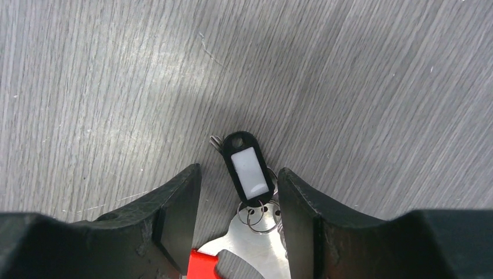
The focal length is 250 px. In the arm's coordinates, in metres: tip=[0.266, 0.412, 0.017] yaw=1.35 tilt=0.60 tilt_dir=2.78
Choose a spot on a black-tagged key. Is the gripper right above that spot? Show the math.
Black-tagged key: at (249, 168)
Going straight down, the gripper lands at: (238, 172)
Error right in the picture ~ 0.007 m
Error up in the picture ~ 0.003 m
Picture right, in the arm's axes = (cos(yaw), sin(yaw)) = (cos(1.35), sin(1.35)) = (0.219, 0.976)
Picture up, in the arm's axes = (-sin(yaw), cos(yaw)) = (-0.976, 0.219)
Move = error right * picture right + error up * picture up = 0.007 * (0.219, 0.976) + 0.003 * (-0.976, 0.219) = (-0.001, 0.007) m
Target = tip + move = (0.266, 0.412) + (-0.001, 0.007) = (0.265, 0.419) m
Distance to move = sqrt((-0.001)**2 + 0.007**2) = 0.007 m
Lined up (within 0.02 m)? 0.007 < 0.02, so yes
